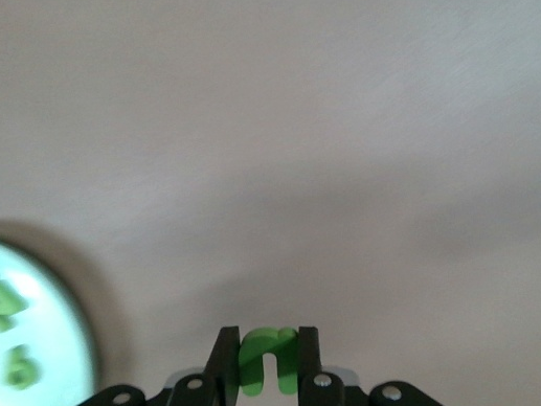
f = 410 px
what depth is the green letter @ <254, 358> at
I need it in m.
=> 0.146 meters
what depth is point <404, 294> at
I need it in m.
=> 0.256 meters
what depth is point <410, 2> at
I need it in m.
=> 0.228 meters
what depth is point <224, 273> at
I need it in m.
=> 0.284 meters
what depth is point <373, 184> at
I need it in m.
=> 0.250 meters
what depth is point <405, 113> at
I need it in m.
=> 0.239 meters
